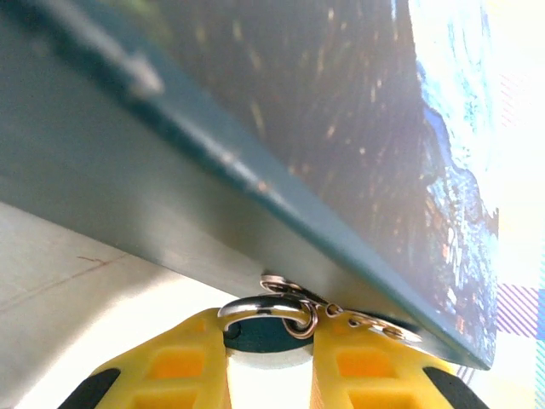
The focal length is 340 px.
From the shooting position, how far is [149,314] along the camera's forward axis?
0.110m

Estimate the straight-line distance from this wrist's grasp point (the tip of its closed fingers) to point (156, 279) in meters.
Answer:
0.043

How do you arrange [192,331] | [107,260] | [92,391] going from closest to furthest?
1. [92,391]
2. [192,331]
3. [107,260]

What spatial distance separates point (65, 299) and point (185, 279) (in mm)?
39

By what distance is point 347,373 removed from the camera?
0.232ft

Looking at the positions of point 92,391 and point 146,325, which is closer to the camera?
point 92,391

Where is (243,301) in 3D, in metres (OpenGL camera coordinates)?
(-0.005, -0.021, -0.075)

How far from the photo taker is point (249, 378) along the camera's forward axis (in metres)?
0.147

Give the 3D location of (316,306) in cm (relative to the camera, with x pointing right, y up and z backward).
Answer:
(1.2, -2.4, -7.9)

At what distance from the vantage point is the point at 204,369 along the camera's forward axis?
2.51 inches

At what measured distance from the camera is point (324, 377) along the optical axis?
0.198 feet

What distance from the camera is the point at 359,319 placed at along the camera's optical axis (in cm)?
7.8

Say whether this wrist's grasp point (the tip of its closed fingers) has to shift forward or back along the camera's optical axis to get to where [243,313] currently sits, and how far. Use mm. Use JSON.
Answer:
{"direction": "back", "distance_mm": 18}

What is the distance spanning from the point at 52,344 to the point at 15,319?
0.012m

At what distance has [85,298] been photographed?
9.4cm

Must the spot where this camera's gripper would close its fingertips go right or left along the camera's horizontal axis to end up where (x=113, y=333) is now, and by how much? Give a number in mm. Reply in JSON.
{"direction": "left", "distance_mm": 48}

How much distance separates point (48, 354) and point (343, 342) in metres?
0.077

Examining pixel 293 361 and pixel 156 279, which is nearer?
pixel 293 361

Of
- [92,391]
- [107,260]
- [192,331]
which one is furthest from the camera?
[107,260]

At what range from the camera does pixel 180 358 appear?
71mm

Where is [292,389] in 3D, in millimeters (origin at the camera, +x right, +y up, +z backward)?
(13, -95, -172)

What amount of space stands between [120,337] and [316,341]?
0.211 feet

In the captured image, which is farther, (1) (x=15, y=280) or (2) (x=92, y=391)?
(1) (x=15, y=280)

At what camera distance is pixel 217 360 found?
0.066 metres

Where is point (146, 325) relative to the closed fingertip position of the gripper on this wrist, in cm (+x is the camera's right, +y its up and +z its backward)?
(-4.0, -0.4, -1.6)

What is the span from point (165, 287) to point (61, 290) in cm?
3.2
